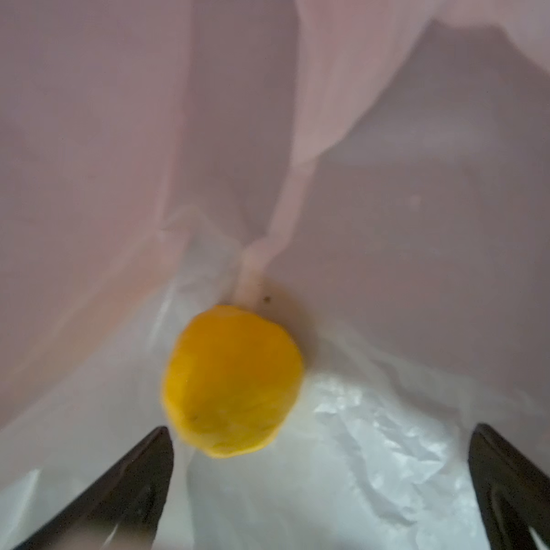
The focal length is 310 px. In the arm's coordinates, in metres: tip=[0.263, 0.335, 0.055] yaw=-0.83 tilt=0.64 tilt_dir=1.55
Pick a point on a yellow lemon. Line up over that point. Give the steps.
Yellow lemon: at (232, 385)
Spot straight below the gripper: (358, 392)
Gap right in the picture: about -0.037 m
Gap up in the picture: about 0.008 m
Picture right, in the arm's axes = (cos(yaw), sin(yaw)) = (cos(-0.83), sin(-0.83)) = (0.675, -0.738)
Picture up, in the arm's axes = (-sin(yaw), cos(yaw)) = (0.738, 0.675)
Move = gap right * picture right + gap up * picture up = -0.037 * (0.675, -0.738) + 0.008 * (0.738, 0.675) = (-0.019, 0.033) m
Goal = tip + move = (0.263, 0.335) + (-0.019, 0.033) = (0.244, 0.368) m
Length of the move = sqrt((-0.019)^2 + 0.033^2) = 0.038 m
Lined up before moving (within 0.02 m)? 0.038 >= 0.02, so no
